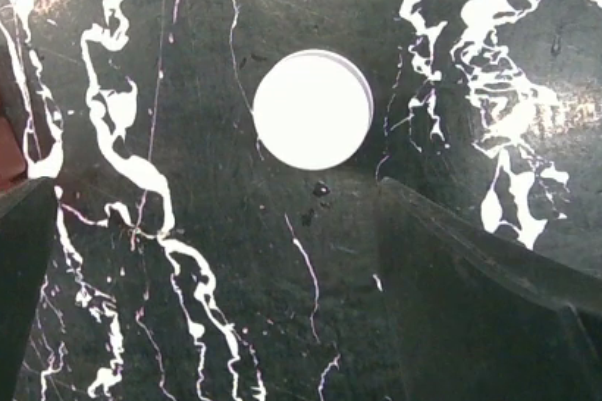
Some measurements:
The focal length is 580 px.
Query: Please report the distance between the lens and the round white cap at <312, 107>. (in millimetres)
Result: Maybe 190 mm.
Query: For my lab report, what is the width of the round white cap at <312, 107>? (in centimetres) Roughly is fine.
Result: That'd be about 4 cm.
